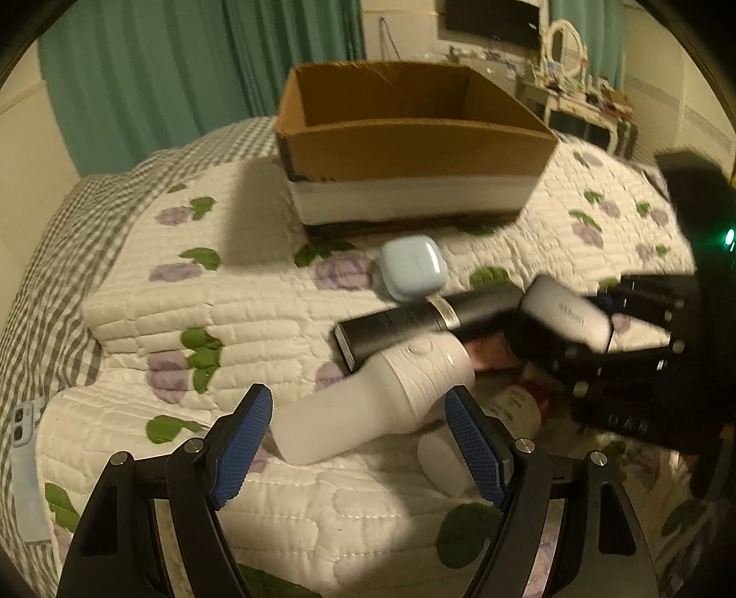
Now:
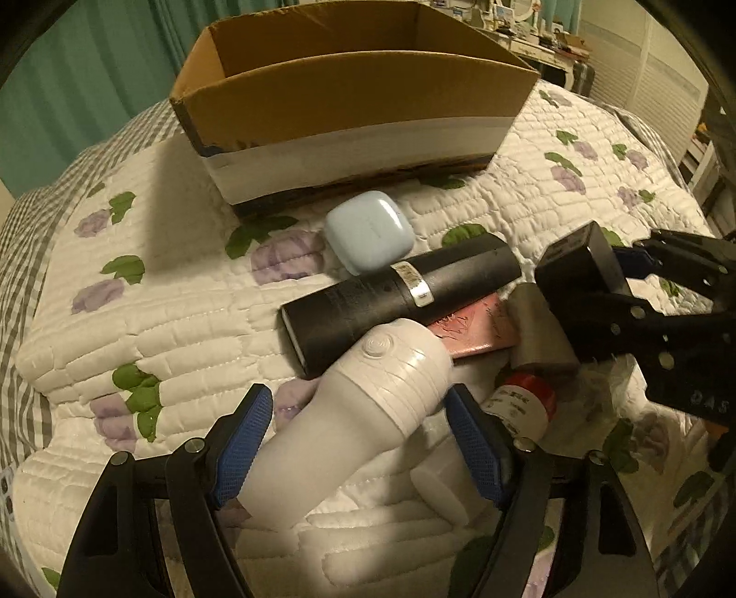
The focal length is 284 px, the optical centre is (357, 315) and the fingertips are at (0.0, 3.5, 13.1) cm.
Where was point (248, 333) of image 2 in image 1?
[306, 320]
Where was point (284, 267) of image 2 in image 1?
[341, 280]
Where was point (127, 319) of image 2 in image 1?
[205, 292]
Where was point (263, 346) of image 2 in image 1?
[317, 332]
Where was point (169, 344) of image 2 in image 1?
[240, 317]
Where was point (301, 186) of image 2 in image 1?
[362, 219]
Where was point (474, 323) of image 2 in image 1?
[489, 347]
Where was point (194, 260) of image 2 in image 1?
[265, 262]
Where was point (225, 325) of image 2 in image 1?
[289, 311]
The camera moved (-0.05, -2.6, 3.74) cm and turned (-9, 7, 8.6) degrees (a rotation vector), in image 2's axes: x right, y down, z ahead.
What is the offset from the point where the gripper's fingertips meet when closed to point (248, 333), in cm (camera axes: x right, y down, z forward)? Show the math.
Same point in image 1: (306, 320)
Lens distortion: small
Corrected for the turn = (306, 320) rotated by (9, -7, -8.6) degrees = (267, 285)
Shift in y = 285 - 333 = -48 px
Pixels from centre = 285 - 315 = -30 px
Depth = (focal length · move down - pixels from centre · move ahead) / shift = (284 · (-2.6) - (-30) · 3.74) / (-48) = (-738.4 - (-112.2)) / (-48) = -626.2 / (-48) = 13.0 cm
Right of the camera ≈ -5.3 cm
Down from the camera ≈ 0.8 cm
From the fingertips = (right, down, depth) - fingertips = (-5.3, 0.8, 13.0) - (0.0, 3.5, 13.1) = (-5.3, -2.7, -0.1) cm
Is that point where the fingertips would close? no
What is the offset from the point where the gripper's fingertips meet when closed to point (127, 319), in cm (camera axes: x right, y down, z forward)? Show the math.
Same point in image 1: (205, 292)
Lens distortion: large, but it mostly cancels out here
Corrected for the turn = (205, 292) rotated by (9, -7, -8.6) degrees = (148, 271)
Shift in y = 271 - 319 = -48 px
Pixels from centre = 271 - 315 = -44 px
Depth = (focal length · move down - pixels from centre · move ahead) / shift = (284 · (-2.6) - (-44) · 3.74) / (-48) = (-738.4 - (-164.56)) / (-48) = -573.84 / (-48) = 12.0 cm
Right of the camera ≈ -12.8 cm
Down from the camera ≈ 0.2 cm
From the fingertips = (right, down, depth) - fingertips = (-12.8, 0.2, 12.0) - (0.0, 3.5, 13.1) = (-12.8, -3.3, -1.1) cm
Is that point where the fingertips would close? no
